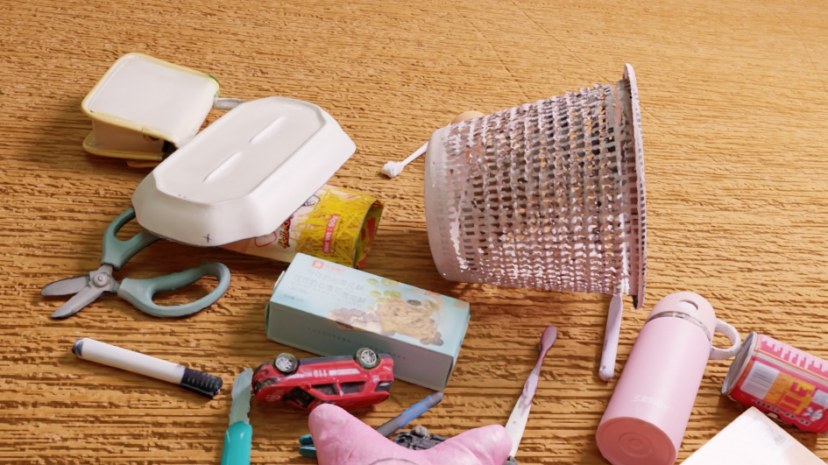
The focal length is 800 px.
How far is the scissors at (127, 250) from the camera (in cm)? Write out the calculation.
Edge pixels: (43, 287), (229, 283)
Real size across the view ≈ 17.5 cm
Apparent size = sqrt((229 - 43)^2 + (287 - 283)^2) = 186 px
Distance = focal length * real size / apparent size = 800 * 17.5 / 186 = 75.3 cm
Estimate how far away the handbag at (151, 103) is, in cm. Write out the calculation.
Edge pixels: (81, 102), (242, 101)
Real size across the view ≈ 18.4 cm
Apparent size = sqrt((242 - 81)^2 + (102 - 101)^2) = 161 px
Distance = focal length * real size / apparent size = 800 * 18.4 / 161 = 91.4 cm
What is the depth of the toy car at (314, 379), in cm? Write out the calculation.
Edge pixels: (251, 386), (394, 376)
Real size across the view ≈ 11.9 cm
Apparent size = sqrt((394 - 251)^2 + (386 - 376)^2) = 143 px
Distance = focal length * real size / apparent size = 800 * 11.9 / 143 = 66.6 cm
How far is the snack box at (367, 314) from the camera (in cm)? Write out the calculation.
Edge pixels: (272, 292), (460, 348)
Real size across the view ≈ 17.9 cm
Apparent size = sqrt((460 - 272)^2 + (348 - 292)^2) = 196 px
Distance = focal length * real size / apparent size = 800 * 17.9 / 196 = 73.1 cm
